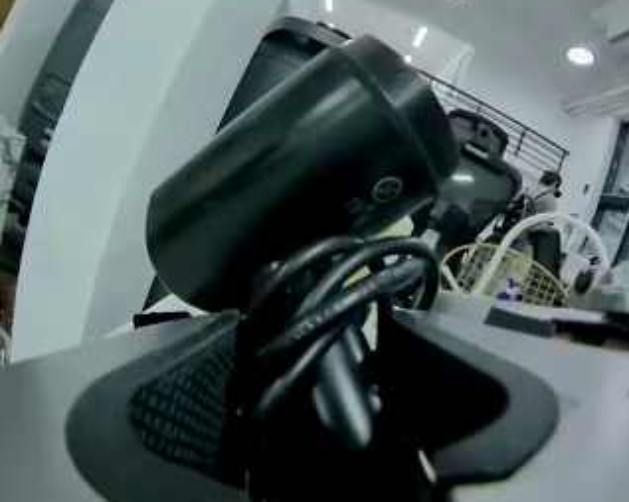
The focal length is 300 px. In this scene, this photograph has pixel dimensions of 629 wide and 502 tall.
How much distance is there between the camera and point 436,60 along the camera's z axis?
5056mm

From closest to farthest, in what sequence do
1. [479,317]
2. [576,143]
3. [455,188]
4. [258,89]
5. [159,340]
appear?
[159,340], [479,317], [258,89], [455,188], [576,143]

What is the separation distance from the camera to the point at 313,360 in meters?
0.088

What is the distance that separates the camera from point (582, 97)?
15.682ft

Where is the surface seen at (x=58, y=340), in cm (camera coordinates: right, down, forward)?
(-53.8, 22.6, 54.5)

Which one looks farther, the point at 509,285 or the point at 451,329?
the point at 509,285

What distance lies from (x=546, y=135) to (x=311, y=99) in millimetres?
7756

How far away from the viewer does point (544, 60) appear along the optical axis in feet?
15.006

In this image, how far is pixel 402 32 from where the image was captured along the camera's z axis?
489.3 cm

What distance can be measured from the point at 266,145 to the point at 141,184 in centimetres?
49.9

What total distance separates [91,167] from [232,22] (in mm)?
373

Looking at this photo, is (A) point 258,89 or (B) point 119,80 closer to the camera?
(B) point 119,80

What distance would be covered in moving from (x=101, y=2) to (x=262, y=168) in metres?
1.186

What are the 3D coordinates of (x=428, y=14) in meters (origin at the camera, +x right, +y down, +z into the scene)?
(2.406, -4.686, 4.589)

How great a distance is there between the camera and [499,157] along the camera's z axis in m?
1.041

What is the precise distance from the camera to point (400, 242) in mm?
97

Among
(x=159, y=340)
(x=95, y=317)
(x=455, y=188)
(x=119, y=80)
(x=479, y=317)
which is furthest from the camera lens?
(x=455, y=188)

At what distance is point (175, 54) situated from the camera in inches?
15.07

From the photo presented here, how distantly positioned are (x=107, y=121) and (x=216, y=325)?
0.523m

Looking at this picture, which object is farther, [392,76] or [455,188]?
[455,188]

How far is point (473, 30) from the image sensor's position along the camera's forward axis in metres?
4.593

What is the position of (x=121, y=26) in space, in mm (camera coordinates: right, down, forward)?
(-351, -372, 371)

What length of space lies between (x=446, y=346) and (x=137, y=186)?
54.8 cm
